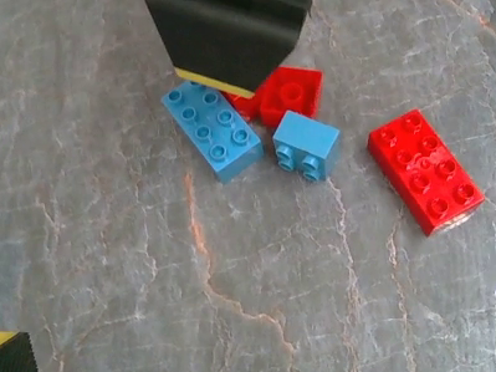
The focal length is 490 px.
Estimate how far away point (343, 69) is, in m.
0.316
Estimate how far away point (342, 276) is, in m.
0.266
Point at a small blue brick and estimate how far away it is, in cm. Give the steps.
Location: (211, 123)
Opposite edges: (183, 83), (245, 167)
Size in pixels = √((245 - 183)² + (167 - 83)²) = 104 px
Physical size ≈ 6.7 cm
Distance from the camera = focal length × physical size / size in pixels = 490 × 6.7 / 104 = 31.6 cm
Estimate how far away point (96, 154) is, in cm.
31.5
